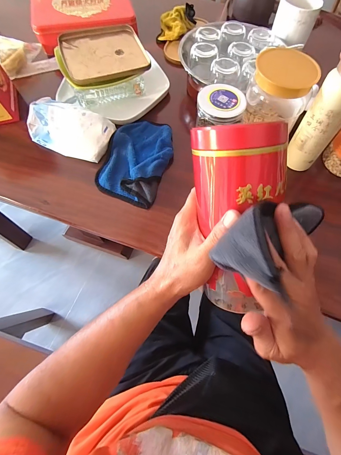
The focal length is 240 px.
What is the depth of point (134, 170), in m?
0.423
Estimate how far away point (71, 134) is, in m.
0.391
